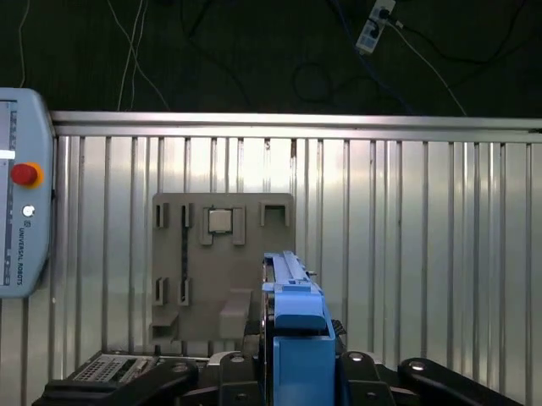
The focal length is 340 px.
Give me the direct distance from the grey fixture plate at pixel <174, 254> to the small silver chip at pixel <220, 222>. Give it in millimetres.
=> The distance is about 85 mm.
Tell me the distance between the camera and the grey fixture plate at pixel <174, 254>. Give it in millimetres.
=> Approximately 493 mm.
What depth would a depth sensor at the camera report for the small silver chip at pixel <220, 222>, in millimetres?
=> Estimated at 486 mm.
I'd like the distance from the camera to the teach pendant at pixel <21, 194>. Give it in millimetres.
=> It's 468 mm away.
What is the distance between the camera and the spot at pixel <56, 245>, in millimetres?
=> Roughly 503 mm from the viewpoint.
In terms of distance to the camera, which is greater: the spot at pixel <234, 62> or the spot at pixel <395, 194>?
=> The spot at pixel <234, 62>.
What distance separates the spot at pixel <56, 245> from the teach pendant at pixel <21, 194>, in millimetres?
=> 87 mm or so.
